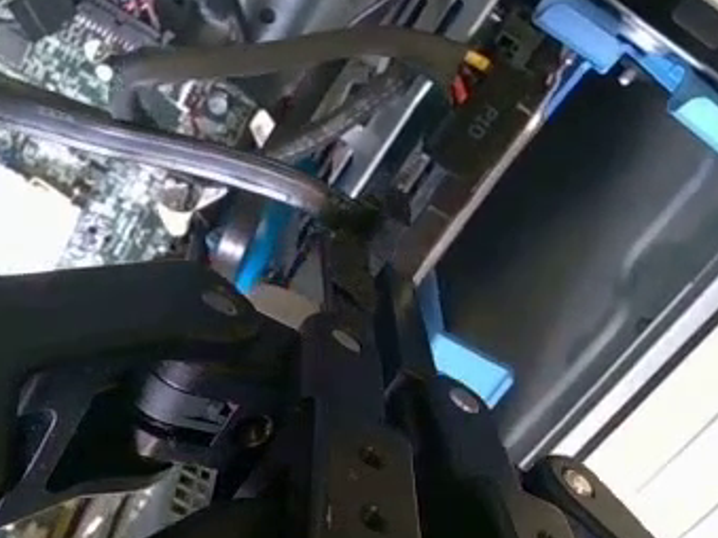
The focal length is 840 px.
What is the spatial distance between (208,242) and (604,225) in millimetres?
107

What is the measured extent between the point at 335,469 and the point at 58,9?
0.23 m

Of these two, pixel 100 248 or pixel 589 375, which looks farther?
pixel 100 248

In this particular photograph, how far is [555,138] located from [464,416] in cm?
18.3

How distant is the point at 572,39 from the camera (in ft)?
0.52

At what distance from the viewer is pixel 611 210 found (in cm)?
23.0

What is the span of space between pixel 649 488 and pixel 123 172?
283 mm

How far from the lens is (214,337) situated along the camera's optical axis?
0.10m

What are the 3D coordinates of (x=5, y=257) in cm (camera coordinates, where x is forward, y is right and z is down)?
(32.1, -13.8, -0.4)

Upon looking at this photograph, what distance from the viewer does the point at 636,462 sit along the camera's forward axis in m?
0.40

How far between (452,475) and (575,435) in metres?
0.09

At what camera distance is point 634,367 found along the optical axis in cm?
18.0

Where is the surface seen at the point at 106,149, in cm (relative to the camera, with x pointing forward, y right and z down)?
(14.5, -4.4, -2.1)

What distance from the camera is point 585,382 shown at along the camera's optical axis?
7.70 inches

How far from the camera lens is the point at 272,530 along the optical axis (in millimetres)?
84

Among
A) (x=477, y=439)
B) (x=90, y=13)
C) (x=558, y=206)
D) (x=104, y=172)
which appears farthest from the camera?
(x=104, y=172)

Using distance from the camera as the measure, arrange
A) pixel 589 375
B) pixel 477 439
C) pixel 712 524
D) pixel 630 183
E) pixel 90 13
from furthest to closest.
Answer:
pixel 712 524 > pixel 90 13 > pixel 630 183 > pixel 589 375 > pixel 477 439

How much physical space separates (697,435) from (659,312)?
0.23 m

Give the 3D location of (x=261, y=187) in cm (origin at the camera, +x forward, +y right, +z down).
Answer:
(15.3, -1.8, -1.5)

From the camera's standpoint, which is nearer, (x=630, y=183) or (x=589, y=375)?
(x=589, y=375)

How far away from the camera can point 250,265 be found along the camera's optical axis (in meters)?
0.22

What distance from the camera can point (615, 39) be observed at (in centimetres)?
15.6

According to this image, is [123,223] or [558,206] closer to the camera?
[558,206]
